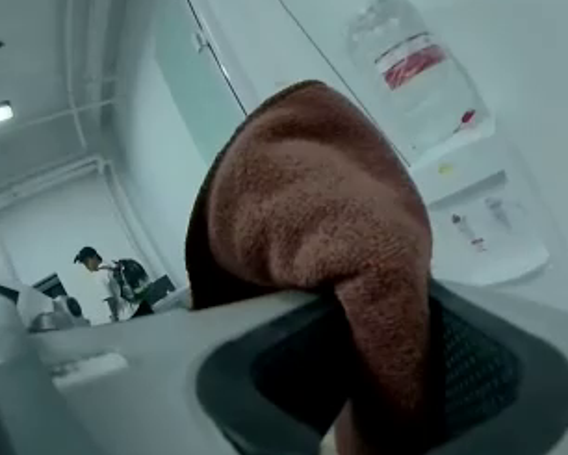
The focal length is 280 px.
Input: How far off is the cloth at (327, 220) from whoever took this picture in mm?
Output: 88 millimeters
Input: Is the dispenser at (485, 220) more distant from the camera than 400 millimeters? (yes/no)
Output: yes
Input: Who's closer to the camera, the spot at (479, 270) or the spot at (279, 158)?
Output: the spot at (279, 158)
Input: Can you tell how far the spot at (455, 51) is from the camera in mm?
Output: 615 millimeters
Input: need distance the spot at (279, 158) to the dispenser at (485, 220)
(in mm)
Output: 733 millimeters
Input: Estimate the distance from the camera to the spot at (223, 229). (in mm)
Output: 109 millimeters
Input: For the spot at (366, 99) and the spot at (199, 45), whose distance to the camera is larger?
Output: the spot at (199, 45)
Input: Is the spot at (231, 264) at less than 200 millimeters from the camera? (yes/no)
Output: yes
